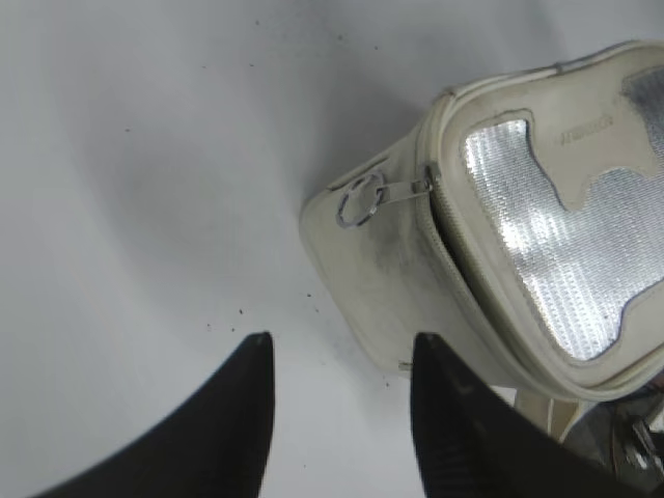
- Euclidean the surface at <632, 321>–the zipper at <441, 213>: 11 cm.
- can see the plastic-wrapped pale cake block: Nope.
